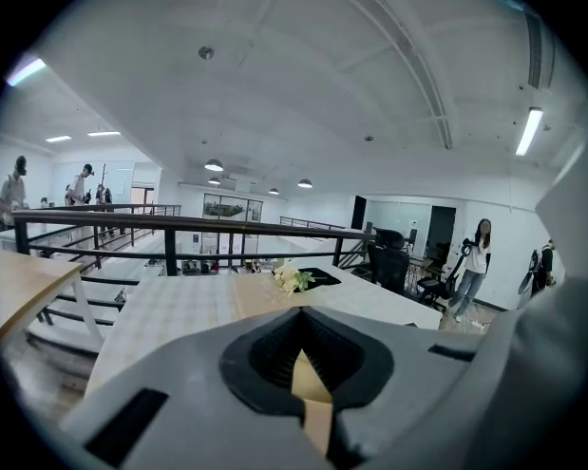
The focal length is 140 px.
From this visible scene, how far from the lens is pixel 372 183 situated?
4.019 metres

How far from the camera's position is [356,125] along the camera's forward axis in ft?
9.531

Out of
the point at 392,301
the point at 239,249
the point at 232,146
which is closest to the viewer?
the point at 392,301

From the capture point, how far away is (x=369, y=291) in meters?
0.712

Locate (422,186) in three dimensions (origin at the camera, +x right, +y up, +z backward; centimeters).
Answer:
(339.7, 130.6, -292.9)

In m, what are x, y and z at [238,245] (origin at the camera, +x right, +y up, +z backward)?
(-3.011, -0.567, -7.572)

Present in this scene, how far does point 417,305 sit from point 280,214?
6797 mm

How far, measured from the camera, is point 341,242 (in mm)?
1453

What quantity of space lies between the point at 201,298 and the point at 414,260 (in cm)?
272.7

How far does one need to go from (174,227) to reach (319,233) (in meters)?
1.066

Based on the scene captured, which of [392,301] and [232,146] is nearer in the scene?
[392,301]

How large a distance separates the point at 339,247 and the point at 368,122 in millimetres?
3343

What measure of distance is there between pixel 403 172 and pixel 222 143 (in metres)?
5.774

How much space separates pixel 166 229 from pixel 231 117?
12.832 feet

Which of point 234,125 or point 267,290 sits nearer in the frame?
point 267,290

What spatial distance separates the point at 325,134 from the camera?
3507mm

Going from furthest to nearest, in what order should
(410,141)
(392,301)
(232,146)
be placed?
(232,146)
(410,141)
(392,301)

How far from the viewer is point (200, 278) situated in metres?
0.601

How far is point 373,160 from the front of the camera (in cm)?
389.0

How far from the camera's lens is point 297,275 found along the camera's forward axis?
65.1cm

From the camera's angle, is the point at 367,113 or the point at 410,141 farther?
the point at 410,141

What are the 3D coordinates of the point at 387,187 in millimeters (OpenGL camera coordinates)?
(2751, 1422, -3691)

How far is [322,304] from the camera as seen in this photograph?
0.560 meters
